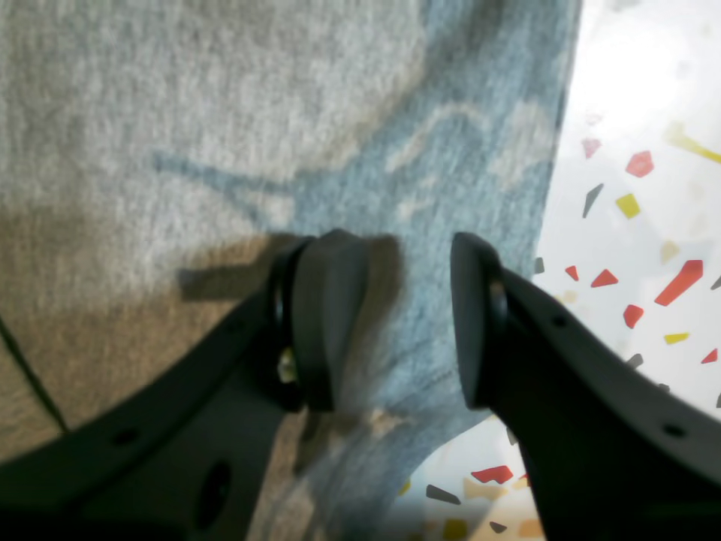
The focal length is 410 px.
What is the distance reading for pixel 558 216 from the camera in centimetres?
12.9

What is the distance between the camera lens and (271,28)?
0.370ft

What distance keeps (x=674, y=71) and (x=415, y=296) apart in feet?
0.347

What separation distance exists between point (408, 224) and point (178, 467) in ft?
0.296

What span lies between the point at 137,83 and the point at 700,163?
0.172 m

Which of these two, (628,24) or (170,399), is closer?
(170,399)

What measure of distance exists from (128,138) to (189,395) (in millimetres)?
87

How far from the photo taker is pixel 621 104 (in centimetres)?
12.0

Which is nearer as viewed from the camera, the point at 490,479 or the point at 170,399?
the point at 170,399

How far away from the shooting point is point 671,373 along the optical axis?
14.6 centimetres

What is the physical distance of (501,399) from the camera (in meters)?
0.086

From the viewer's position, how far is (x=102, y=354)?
13.7 cm

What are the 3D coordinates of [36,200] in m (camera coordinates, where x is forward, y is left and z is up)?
(0.124, 0.092, 0.020)

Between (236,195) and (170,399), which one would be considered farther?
(236,195)

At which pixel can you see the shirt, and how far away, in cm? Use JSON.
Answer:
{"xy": [139, 113], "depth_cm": 11.8}

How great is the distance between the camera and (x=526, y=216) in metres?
0.128

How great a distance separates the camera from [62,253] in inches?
5.06

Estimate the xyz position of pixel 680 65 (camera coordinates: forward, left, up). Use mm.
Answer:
(117, -98, 63)
